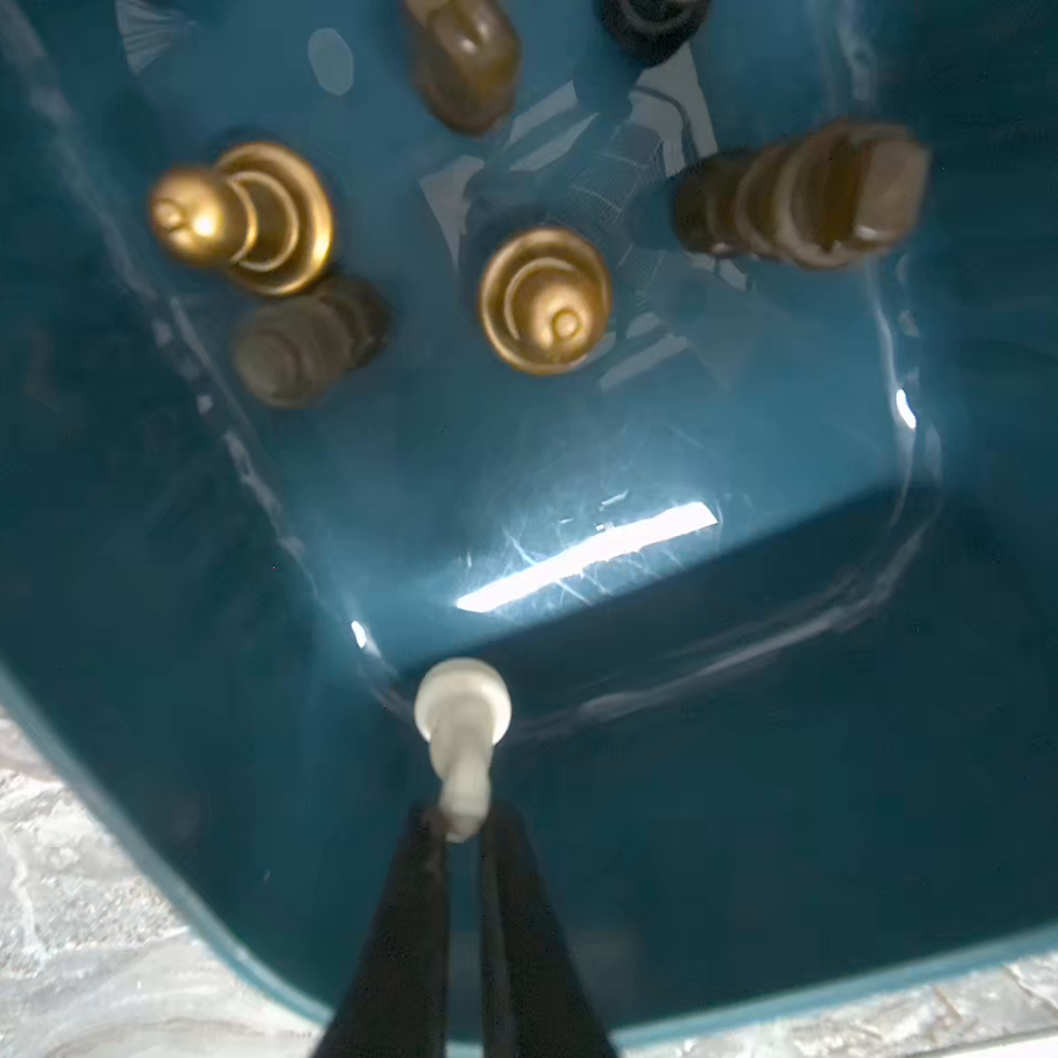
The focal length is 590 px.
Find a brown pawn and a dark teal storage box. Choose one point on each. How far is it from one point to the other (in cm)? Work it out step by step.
Brown pawn: at (819, 200), depth ≈ 6.9 cm
Dark teal storage box: at (907, 721), depth ≈ 11.1 cm
Offset in the image plane ≈ 8.3 cm
Depth offset = 11.1 - 6.9 = 4.2 cm
Total distance = sqrt(offset in the image plane^2 + depth offset^2) = sqrt(8.3^2 + 4.2^2) = 9.3 cm
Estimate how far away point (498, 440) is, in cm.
12.7
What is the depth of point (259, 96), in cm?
10.7
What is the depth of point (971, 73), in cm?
8.6
